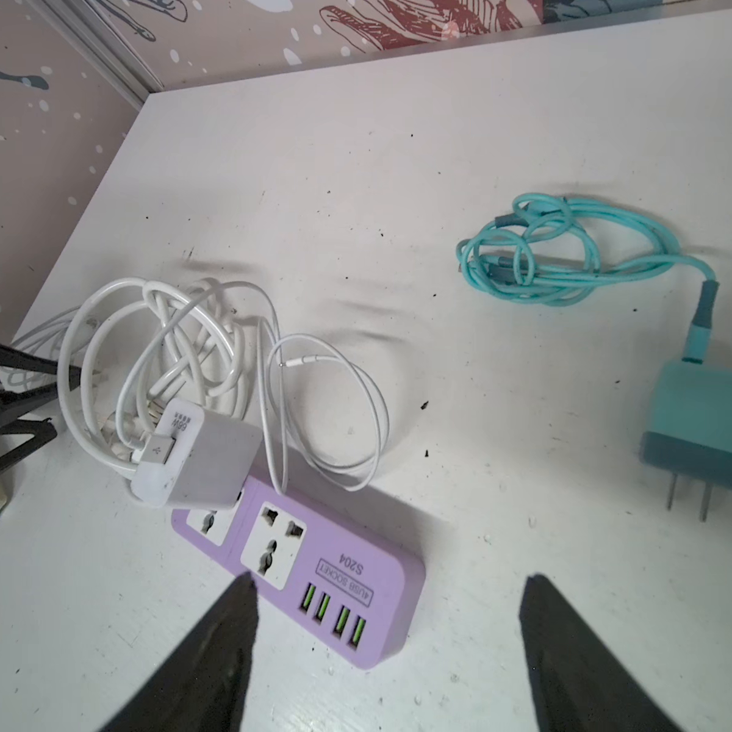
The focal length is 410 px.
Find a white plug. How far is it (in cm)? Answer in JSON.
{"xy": [199, 451], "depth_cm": 21.2}
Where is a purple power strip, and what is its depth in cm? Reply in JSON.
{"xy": [350, 590], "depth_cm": 20.3}
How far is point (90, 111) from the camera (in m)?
0.559
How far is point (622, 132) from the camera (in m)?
0.266
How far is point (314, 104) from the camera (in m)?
0.405
